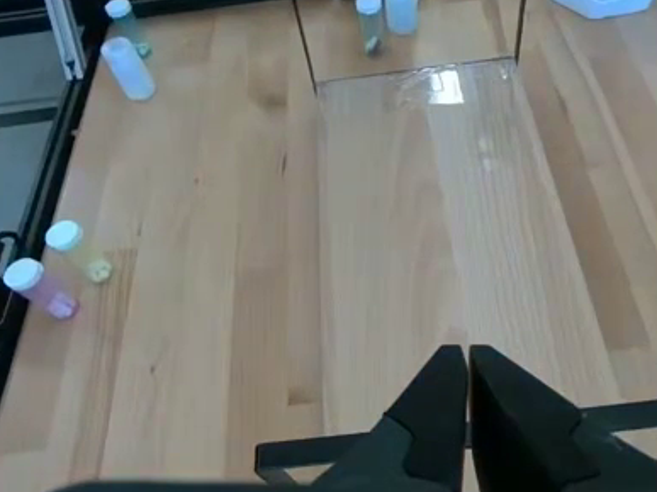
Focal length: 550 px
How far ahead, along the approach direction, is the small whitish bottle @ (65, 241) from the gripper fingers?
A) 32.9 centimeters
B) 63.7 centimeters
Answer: A
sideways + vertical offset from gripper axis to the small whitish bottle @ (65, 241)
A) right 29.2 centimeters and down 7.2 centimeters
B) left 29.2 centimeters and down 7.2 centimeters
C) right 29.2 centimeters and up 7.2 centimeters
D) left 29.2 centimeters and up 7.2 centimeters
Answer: B
